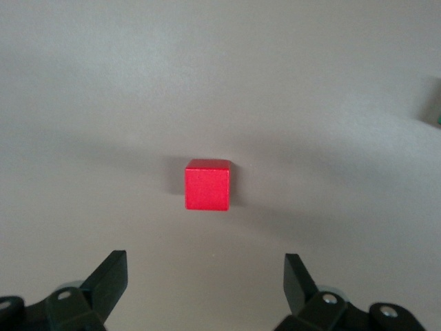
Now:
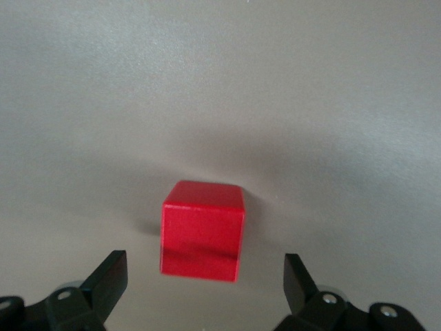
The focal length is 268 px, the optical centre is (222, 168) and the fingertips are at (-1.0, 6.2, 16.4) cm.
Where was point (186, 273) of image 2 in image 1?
[199, 206]
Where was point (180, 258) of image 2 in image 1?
[196, 198]
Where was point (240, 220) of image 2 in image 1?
[227, 174]
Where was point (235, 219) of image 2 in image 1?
[224, 174]
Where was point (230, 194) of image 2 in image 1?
[222, 163]
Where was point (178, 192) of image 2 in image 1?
[192, 163]
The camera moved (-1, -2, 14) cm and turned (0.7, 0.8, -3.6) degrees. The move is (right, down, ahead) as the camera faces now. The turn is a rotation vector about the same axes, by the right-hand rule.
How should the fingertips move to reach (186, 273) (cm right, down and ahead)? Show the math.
In image 1: (199, 206)
Lens distortion: small
Without the rotation = (199, 206) rotated by (-0.7, -0.8, 3.6) degrees = (193, 208)
Disparity in y = 208 − 273 = -65 px
Pixels from centre = 208 − 168 = 40 px
Depth = (focal length × move down − pixels from centre × move ahead) / disparity = (268 × (-2) − 40 × 14) / (-65) = (-536 − 560) / (-65) = -1096 / (-65) = 16.9 cm
Right of the camera = (x − centre x) × depth / focal length = (186 − 222) × 16.9 / 268 = -2.3 cm
Down from the camera = (y − centre y) × depth / focal length = (273 − 168) × 16.9 / 268 = 6.6 cm
Offset = (right, down, depth) − fingertips = (-2.3, 6.6, 16.9) − (-1.0, 6.2, 16.4) = (-1.3, 0.4, 0.5) cm
Between the fingers? yes
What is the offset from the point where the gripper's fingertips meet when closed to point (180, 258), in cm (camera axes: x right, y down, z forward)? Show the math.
In image 1: (196, 198)
Lens distortion: small
Without the rotation = (196, 198) rotated by (-0.7, -0.8, 3.6) degrees = (190, 200)
Disparity in y = 200 − 258 = -58 px
Pixels from centre = 200 − 168 = 32 px
Depth = (focal length × move down − pixels from centre × move ahead) / disparity = (268 × (-2) − 32 × 14) / (-58) = (-536 − 448) / (-58) = -984 / (-58) = 17.0 cm
Right of the camera = (x − centre x) × depth / focal length = (180 − 222) × 17.0 / 268 = -2.7 cm
Down from the camera = (y − centre y) × depth / focal length = (258 − 168) × 17.0 / 268 = 5.7 cm
Offset = (right, down, depth) − fingertips = (-2.7, 5.7, 17.0) − (-1.0, 6.2, 16.4) = (-1.7, -0.5, 0.6) cm
Between the fingers? maybe
